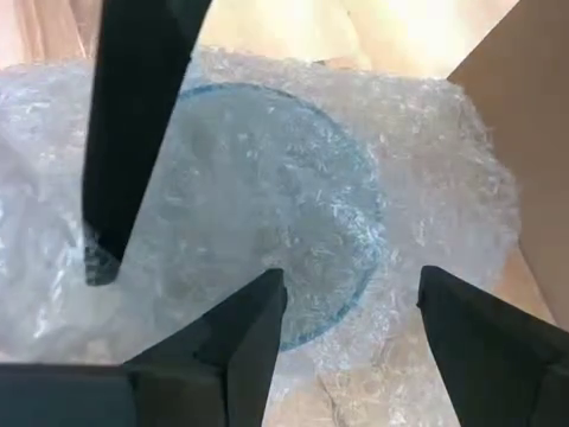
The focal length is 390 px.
Is the point at (400, 354) less than 20 inches away from where the picture was taken? (yes/no) Yes
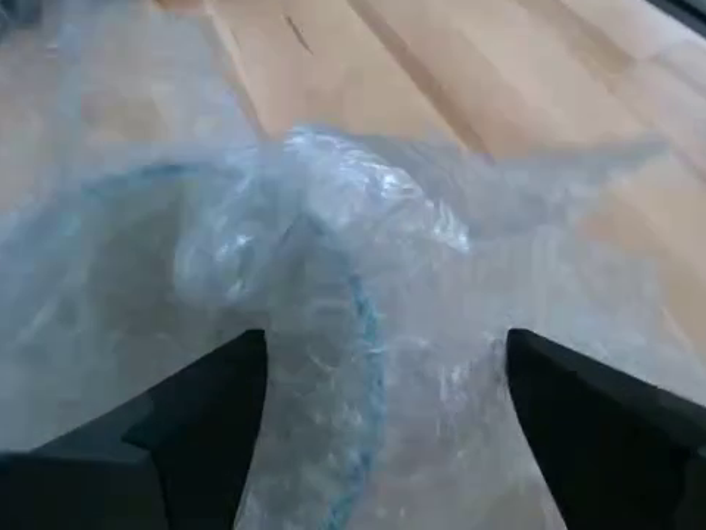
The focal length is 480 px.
Is the point at (693, 361) less than 10 inches away from where the picture was taken? (yes/no) Yes
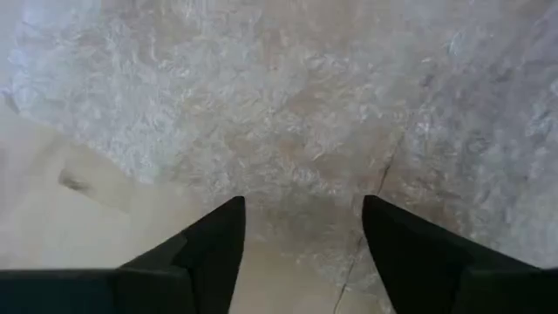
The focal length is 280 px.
Is the point at (44, 66) less than 4 inches away from where the picture was taken? (yes/no) No
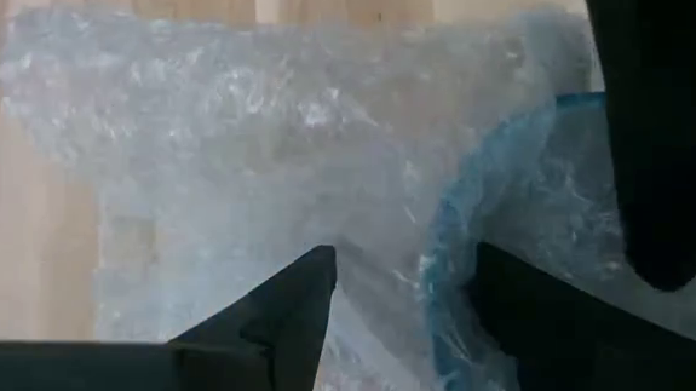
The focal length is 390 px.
Is the point at (565, 187) less than 10 inches away from where the picture was taken? (yes/no) Yes
